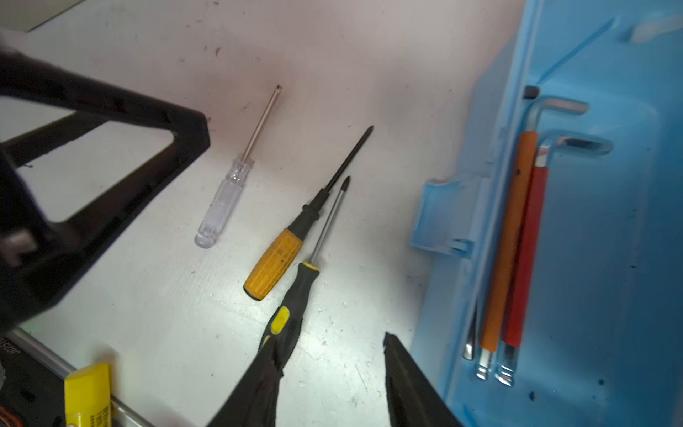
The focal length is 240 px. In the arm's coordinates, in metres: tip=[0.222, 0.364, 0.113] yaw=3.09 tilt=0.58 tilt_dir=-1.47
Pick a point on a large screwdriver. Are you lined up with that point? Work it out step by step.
Large screwdriver: pixel (276, 260)
Going straight down, the gripper lands at: (338, 291)
Error right in the image ≈ -0.045 m
Error up in the image ≈ 0.026 m
Image right, in the arm's axes = (cos(yaw), sin(yaw)) = (cos(3.09), sin(3.09)) = (-0.999, 0.052)
Image up, in the arm's axes = (-sin(yaw), cos(yaw)) = (-0.052, -0.999)
Move = error right × image right + error up × image up = -0.045 × (-0.999, 0.052) + 0.026 × (-0.052, -0.999) = (0.044, -0.028) m
Target = tip + move = (0.222, 0.364) + (0.044, -0.028) = (0.266, 0.336) m
Length of the move = √(0.044² + (-0.028)²) = 0.052 m
Lined up (within 0.02 m)? 0.052 ≥ 0.02, so no
